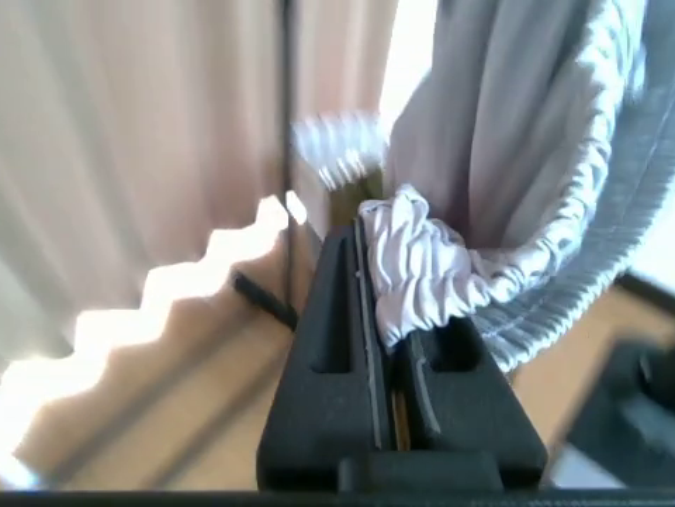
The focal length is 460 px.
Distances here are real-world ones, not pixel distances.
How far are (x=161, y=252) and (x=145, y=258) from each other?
0.140ft

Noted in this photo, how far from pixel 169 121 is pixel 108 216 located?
0.22 m

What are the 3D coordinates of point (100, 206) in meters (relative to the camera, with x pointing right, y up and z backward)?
(-0.456, 0.091, -0.878)

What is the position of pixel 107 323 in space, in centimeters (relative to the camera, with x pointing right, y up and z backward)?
(-54.1, -16.4, -107.4)

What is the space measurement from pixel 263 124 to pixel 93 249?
48.9 cm

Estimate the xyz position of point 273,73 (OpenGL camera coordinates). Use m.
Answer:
(-0.149, 0.419, -1.065)

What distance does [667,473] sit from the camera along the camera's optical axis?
496mm

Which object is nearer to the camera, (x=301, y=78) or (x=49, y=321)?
(x=49, y=321)

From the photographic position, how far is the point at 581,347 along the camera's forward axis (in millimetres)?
1186

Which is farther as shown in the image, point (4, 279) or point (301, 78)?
point (301, 78)

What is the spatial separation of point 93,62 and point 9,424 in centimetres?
74.6

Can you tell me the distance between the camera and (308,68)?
1161mm

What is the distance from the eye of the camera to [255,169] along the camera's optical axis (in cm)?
119.7

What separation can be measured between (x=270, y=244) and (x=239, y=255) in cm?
9.5

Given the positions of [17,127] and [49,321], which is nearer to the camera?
[17,127]

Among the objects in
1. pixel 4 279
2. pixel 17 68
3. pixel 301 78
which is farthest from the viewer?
pixel 301 78

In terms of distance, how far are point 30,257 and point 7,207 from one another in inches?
4.44

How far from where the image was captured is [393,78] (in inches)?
57.90

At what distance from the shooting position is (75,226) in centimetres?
86.6

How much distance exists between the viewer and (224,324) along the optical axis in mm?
1139

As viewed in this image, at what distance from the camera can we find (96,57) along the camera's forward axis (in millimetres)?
739

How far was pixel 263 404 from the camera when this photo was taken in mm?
1008

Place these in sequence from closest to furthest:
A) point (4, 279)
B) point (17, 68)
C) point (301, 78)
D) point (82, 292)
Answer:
point (17, 68) → point (4, 279) → point (82, 292) → point (301, 78)
